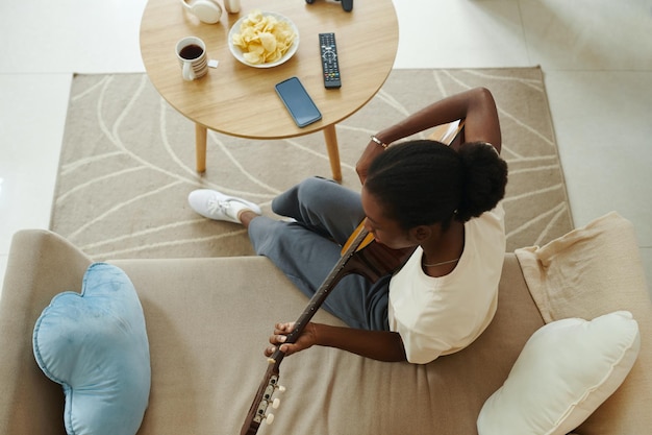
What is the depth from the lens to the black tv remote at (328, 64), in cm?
164.6
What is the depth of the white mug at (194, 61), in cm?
160.0
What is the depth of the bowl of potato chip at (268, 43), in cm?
163.2
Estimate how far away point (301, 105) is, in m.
1.593
